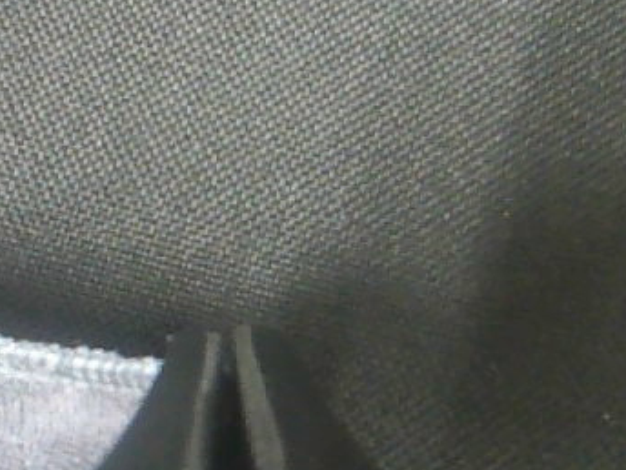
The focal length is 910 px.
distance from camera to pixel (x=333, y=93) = 0.147 m
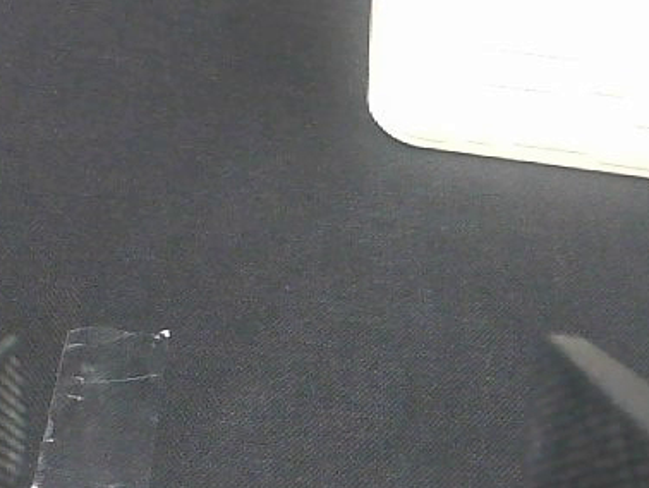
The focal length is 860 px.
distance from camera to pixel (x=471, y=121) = 0.441 m
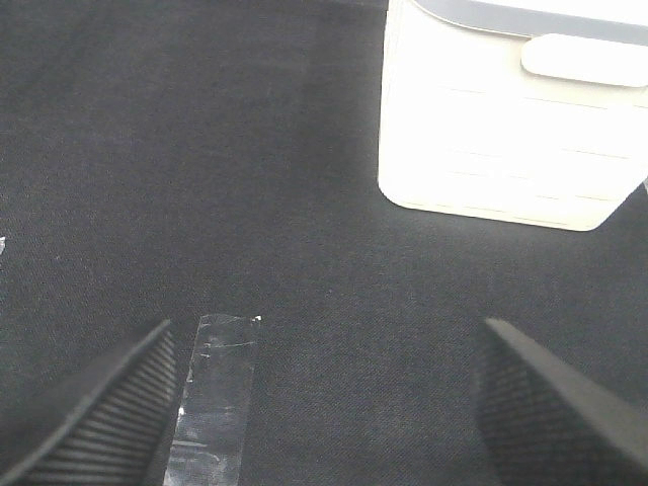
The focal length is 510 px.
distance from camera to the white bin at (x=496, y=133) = 0.371 m
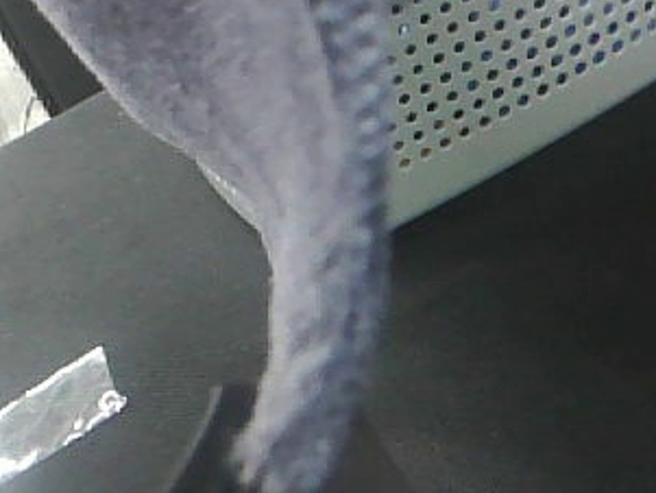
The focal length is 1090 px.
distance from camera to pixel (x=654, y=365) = 0.411 m
